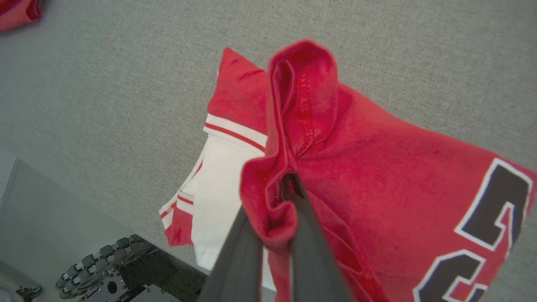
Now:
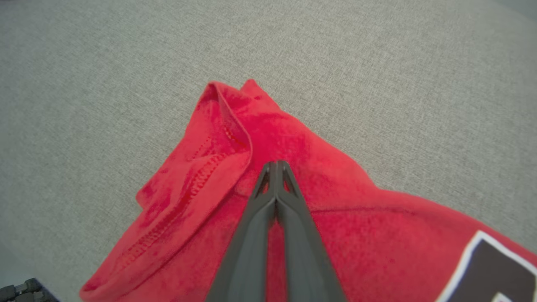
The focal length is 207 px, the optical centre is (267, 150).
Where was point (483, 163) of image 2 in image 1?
[450, 75]
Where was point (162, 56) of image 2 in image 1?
[162, 44]
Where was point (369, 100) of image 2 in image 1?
[338, 39]
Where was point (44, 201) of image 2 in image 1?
[114, 171]
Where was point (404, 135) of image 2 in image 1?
[371, 65]
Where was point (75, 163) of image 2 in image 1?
[126, 141]
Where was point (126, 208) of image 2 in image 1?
[168, 164]
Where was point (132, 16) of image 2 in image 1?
[131, 15]
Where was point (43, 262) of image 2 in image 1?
[125, 211]
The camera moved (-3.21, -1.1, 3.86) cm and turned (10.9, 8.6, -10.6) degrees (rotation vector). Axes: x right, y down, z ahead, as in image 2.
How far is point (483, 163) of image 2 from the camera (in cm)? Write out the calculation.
Match in image 1: (450, 75)
Lens distortion: too large to triangulate
Depth by eye ≈ 14.0 cm
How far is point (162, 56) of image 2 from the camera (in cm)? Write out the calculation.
Match in image 1: (162, 44)
Lens distortion: small
With the camera's turn undone = (162, 44) rotated by (-10.9, -8.6, 10.6) degrees = (149, 64)
Shift in x = 149 - 162 = -13 px
Pixels from centre = 149 - 267 = -118 px
Depth = (focal length × move right - pixels from centre × move ahead) / shift = (207 × (-3.21) - (-118) × 3.86) / (-13) = (-664.47 - (-455.48)) / (-13) = -208.99 / (-13) = 16.1 cm
